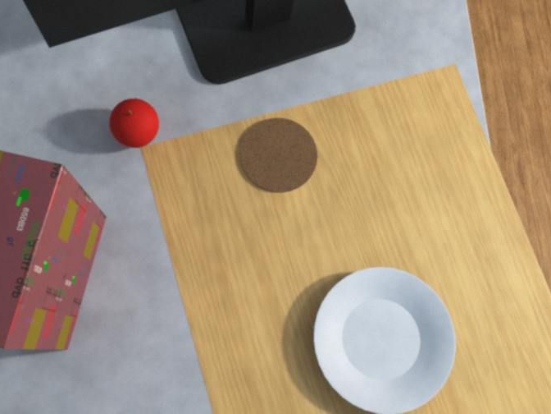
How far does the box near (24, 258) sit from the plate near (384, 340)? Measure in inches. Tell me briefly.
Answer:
approx 16.5 in
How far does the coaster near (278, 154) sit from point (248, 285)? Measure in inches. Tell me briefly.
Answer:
approx 6.6 in
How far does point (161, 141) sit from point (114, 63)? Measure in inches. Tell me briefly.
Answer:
approx 4.9 in
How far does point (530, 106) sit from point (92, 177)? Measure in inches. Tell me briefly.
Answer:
approx 51.0 in
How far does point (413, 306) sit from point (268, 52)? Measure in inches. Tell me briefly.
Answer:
approx 14.6 in
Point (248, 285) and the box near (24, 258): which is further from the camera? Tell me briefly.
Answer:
Point (248, 285) is further.
